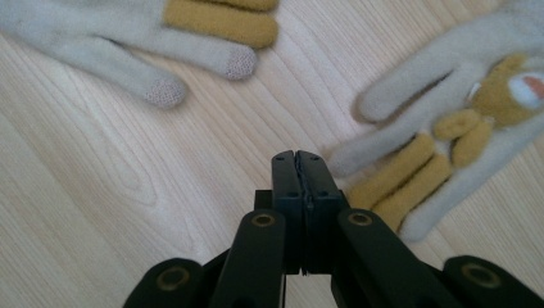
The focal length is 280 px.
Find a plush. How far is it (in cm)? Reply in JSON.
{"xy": [452, 137], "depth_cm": 17.2}
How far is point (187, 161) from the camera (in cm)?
16.9
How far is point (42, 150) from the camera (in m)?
0.162
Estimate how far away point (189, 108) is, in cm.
16.9
